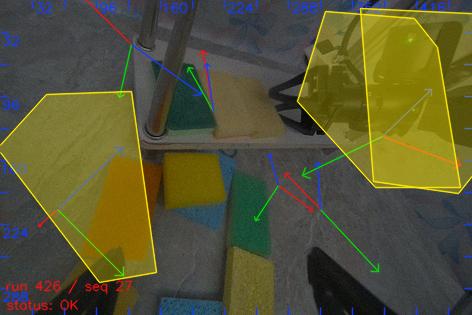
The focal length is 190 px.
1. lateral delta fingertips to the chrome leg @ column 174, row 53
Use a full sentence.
The TCP must translate sideways to align with the chrome leg @ column 174, row 53, by 3.1 cm left.
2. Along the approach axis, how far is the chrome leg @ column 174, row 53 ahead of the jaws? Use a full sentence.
To be level with the chrome leg @ column 174, row 53, the gripper must still advance 10.9 cm.
